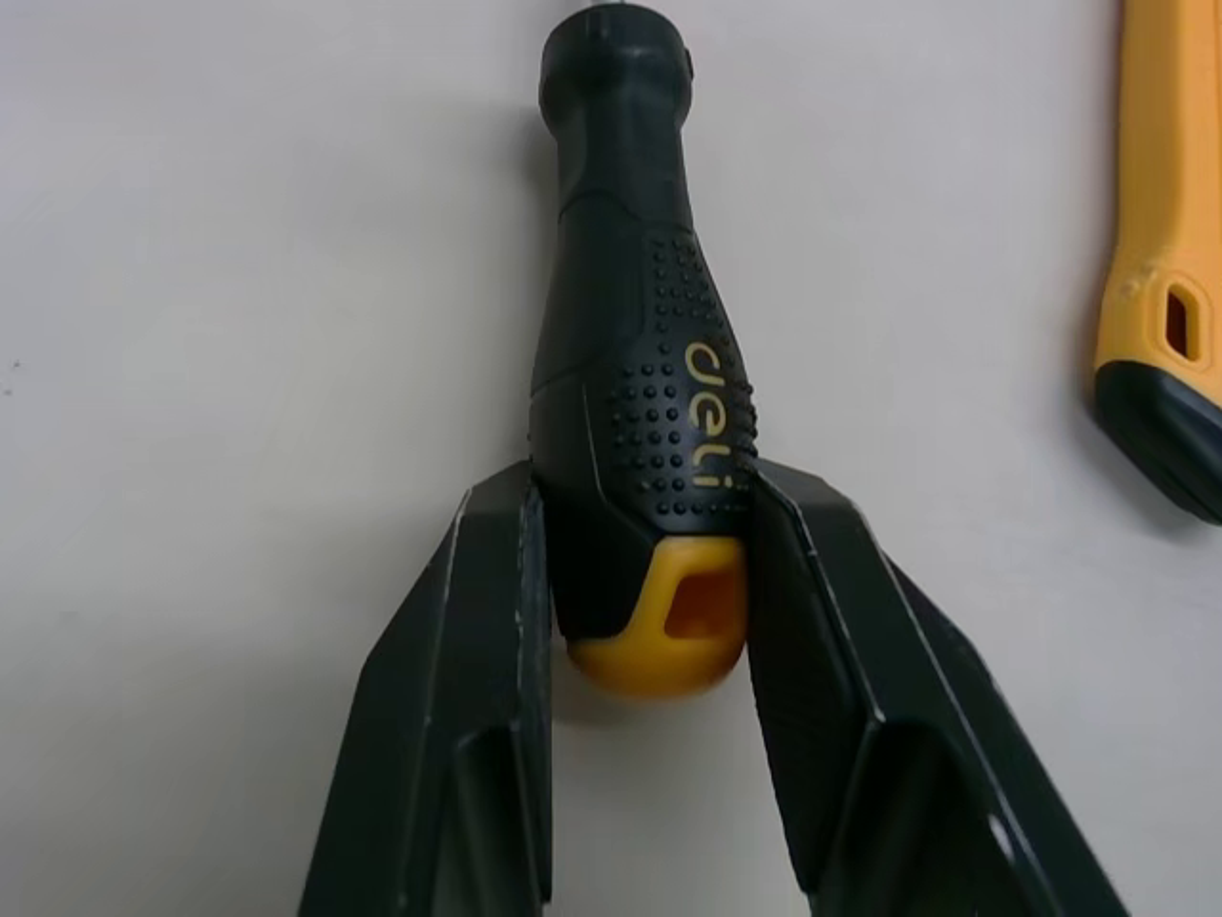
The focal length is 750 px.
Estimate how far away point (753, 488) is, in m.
0.08
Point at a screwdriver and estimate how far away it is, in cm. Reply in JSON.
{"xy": [642, 415], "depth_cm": 8.3}
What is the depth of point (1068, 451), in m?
0.12
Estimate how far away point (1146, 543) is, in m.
0.12
